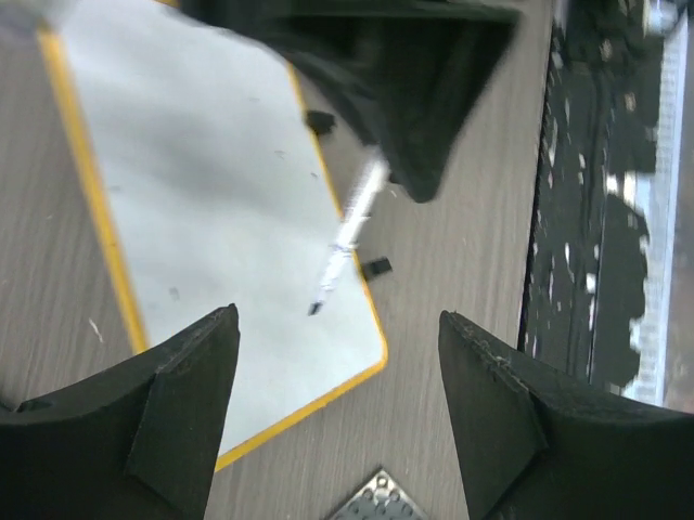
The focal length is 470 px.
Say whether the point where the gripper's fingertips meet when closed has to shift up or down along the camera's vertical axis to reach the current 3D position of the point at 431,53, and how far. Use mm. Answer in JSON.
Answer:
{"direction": "up", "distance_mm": 85}

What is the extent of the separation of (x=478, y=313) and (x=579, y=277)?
0.323 ft

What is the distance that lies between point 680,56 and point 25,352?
0.670 meters

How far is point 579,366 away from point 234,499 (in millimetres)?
324

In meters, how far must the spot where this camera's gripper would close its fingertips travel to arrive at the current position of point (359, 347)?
0.224

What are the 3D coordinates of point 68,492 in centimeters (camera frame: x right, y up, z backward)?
(-3.6, -3.0, -6.0)

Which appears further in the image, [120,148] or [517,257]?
[517,257]

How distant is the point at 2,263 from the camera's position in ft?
1.376

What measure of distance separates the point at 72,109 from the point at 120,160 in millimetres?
34

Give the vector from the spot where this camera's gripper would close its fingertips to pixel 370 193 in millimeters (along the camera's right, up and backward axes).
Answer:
(13, 46, -43)

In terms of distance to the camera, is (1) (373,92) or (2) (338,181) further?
(2) (338,181)

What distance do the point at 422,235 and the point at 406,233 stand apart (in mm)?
15

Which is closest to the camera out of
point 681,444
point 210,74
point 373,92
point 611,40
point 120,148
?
point 681,444

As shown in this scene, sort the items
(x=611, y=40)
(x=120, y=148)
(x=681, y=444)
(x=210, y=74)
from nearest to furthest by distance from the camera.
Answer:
(x=681, y=444) < (x=120, y=148) < (x=210, y=74) < (x=611, y=40)

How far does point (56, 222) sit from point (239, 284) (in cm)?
24.2

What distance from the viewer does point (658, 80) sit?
0.446 meters

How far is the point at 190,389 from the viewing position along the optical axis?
102 millimetres

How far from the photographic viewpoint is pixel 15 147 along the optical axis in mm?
432

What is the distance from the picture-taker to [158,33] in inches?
12.03

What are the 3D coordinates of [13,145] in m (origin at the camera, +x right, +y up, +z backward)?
(-0.312, 0.107, -0.432)

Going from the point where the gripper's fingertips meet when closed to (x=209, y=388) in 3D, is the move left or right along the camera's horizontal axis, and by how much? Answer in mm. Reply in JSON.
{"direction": "left", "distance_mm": 31}

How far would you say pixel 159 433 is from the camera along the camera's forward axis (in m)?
0.086

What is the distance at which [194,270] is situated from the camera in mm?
269

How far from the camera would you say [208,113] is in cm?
32.0

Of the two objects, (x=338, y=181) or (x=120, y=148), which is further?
(x=338, y=181)

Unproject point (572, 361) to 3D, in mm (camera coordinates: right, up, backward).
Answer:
(201, -90, -416)

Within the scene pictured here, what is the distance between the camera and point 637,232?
0.429 m
